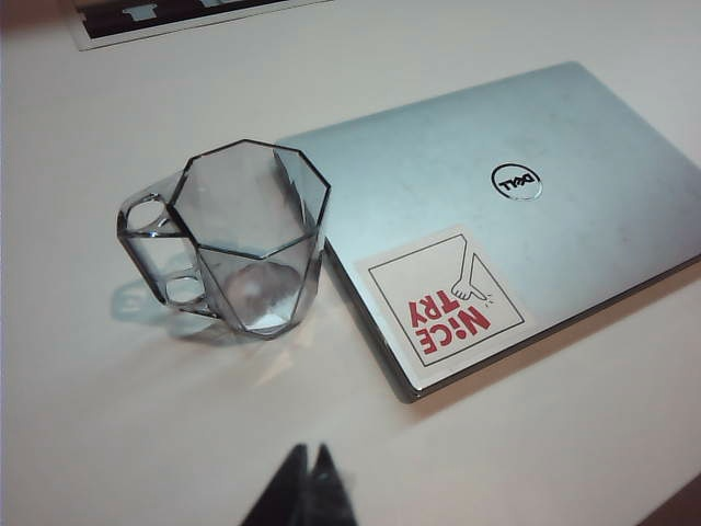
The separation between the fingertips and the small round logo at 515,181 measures 13.5 inches.
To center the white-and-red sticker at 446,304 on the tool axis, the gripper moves 2.5 inches right and 3.9 inches down.
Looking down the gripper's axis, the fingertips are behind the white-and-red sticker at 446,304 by 8.1 inches.
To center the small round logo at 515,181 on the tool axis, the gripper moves 5.1 inches right and 2.1 inches down.
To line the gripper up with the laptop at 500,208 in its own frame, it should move 4.4 inches right and 2.6 inches down.
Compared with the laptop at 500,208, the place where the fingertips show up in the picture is lower.
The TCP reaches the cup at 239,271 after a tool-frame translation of 2.0 inches left, 1.7 inches down and 5.8 inches forward.
